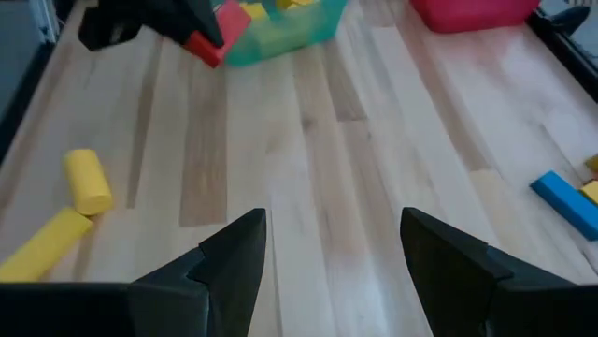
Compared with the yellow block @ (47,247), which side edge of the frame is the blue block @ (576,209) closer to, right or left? right
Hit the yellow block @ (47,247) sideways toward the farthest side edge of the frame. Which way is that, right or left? right
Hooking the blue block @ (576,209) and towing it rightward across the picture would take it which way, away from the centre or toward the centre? away from the centre
